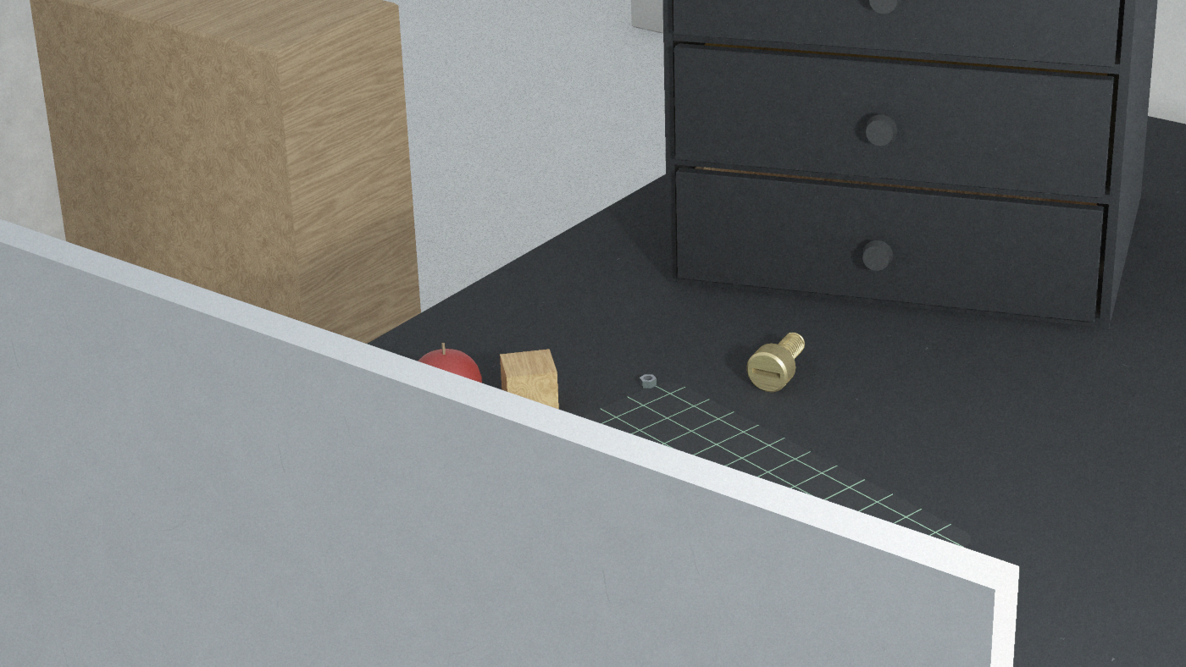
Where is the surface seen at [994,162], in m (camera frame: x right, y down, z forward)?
(0.351, -0.150, 1.971)

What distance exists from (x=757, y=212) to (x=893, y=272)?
13.5 centimetres

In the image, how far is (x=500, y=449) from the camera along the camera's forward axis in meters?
1.027

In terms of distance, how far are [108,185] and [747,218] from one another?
1244 millimetres

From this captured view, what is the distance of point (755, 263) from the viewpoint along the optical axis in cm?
208.7

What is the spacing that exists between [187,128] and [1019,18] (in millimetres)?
1308

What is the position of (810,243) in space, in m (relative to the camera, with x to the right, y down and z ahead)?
(0.199, -0.082, 2.060)

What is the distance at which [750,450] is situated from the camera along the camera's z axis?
184.6 cm

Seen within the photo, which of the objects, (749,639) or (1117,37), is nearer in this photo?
(749,639)

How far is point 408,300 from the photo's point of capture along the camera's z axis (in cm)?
304.6

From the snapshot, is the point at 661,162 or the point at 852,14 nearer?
the point at 852,14

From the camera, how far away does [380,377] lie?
3.474ft

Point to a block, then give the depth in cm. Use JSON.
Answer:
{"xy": [530, 376], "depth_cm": 188.6}

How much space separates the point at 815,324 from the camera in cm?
204.6

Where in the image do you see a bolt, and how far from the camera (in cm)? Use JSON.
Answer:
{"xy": [775, 363], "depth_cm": 191.7}

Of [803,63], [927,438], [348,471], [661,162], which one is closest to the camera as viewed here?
[348,471]

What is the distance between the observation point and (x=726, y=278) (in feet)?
6.900

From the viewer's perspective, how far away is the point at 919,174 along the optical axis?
1.998 meters

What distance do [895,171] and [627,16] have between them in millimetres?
3302
